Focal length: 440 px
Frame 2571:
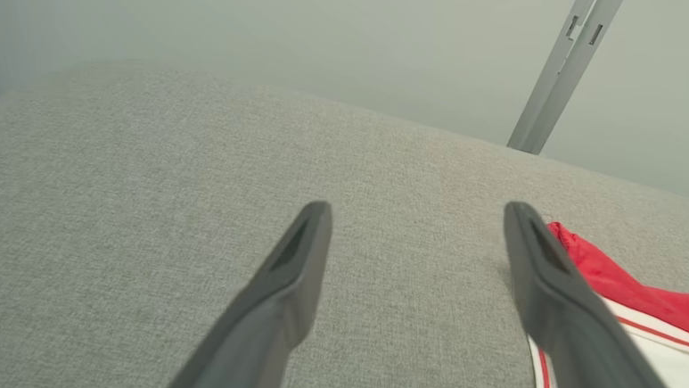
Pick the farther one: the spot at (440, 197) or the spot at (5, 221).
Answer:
spot at (440, 197)
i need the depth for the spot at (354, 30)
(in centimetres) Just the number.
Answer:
72.6
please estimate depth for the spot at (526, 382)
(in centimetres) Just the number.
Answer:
23.7
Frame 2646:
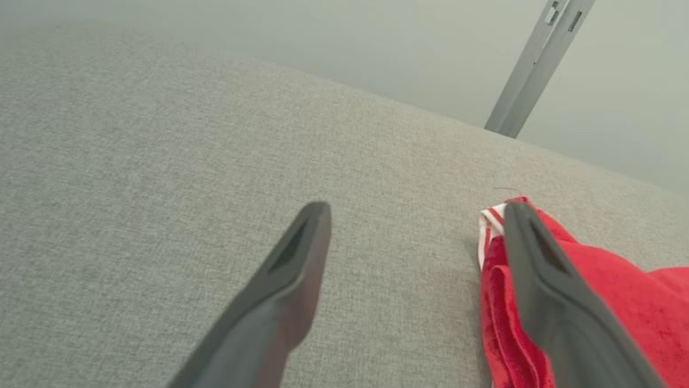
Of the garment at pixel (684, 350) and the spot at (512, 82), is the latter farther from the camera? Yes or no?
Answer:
Yes.
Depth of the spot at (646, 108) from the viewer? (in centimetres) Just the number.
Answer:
76.2
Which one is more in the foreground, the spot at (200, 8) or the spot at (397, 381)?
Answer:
spot at (397, 381)
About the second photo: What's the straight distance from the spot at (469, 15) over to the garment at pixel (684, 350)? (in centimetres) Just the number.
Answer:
61.6
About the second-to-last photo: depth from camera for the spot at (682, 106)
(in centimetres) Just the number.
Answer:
72.9
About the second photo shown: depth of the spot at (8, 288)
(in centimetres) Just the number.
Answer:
21.0
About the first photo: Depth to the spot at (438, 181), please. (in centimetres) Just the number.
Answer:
38.7
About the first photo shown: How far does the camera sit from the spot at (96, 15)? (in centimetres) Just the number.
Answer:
75.6
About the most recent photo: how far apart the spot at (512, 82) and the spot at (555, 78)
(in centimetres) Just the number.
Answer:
8.1
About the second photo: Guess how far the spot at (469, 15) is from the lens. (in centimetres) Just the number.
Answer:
70.4
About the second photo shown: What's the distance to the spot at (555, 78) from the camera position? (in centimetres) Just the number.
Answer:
75.7
